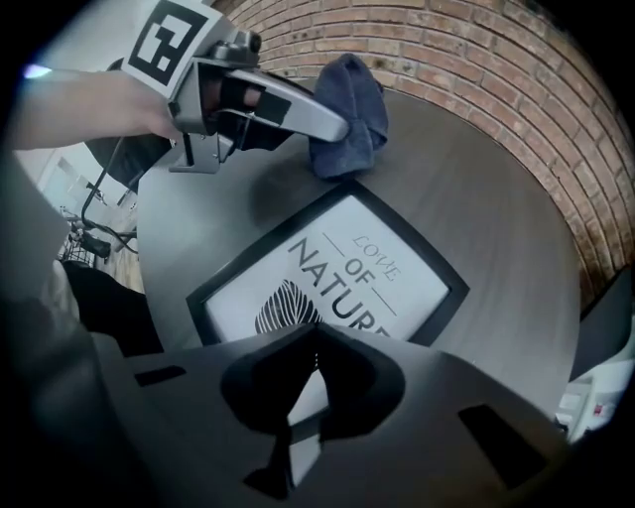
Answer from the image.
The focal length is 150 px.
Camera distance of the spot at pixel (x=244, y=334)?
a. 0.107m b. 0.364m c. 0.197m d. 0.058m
a. 0.107m
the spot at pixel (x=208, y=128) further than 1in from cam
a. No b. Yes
b. Yes
